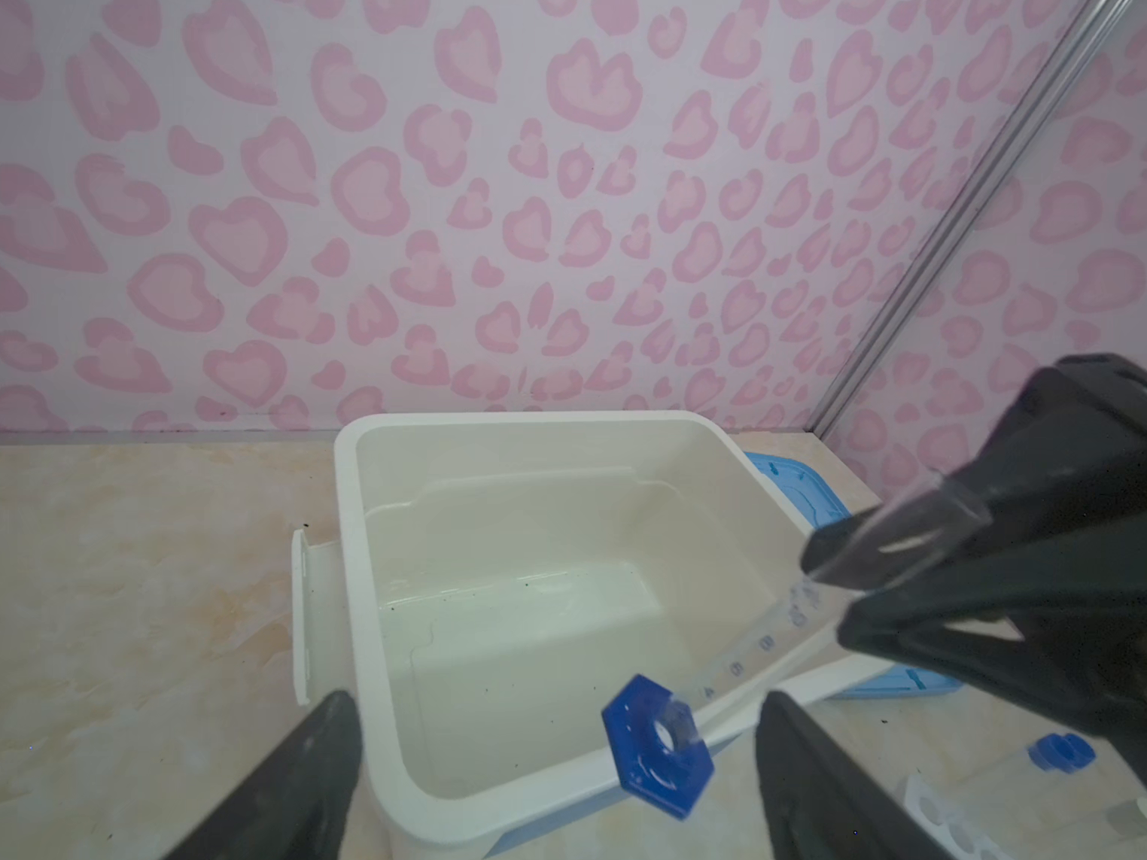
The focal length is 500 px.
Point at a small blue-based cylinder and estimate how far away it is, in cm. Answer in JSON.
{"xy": [739, 667], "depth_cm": 14.7}
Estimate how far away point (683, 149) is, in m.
0.548
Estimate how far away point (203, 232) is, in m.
0.438
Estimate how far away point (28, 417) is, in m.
0.474
